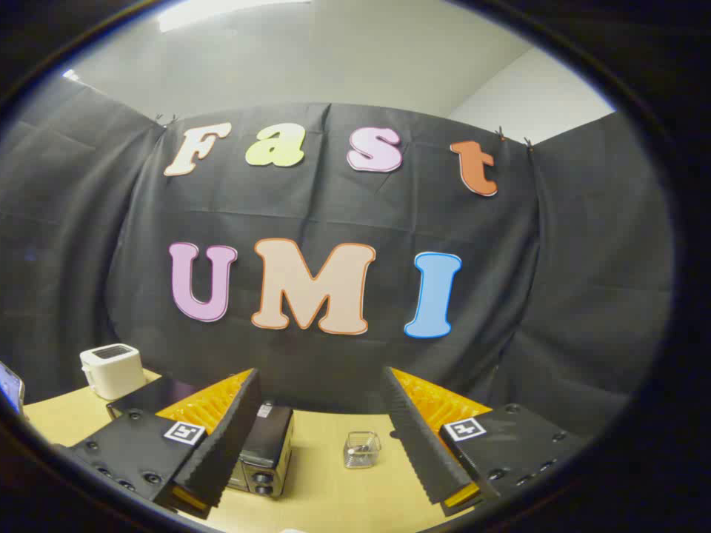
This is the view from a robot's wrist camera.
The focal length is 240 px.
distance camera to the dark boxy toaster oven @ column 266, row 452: 10.2 inches
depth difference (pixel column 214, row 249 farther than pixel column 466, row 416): 25.1 inches
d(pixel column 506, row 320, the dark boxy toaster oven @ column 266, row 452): 34.3 inches
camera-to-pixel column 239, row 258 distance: 28.1 inches
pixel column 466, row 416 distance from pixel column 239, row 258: 30.3 inches
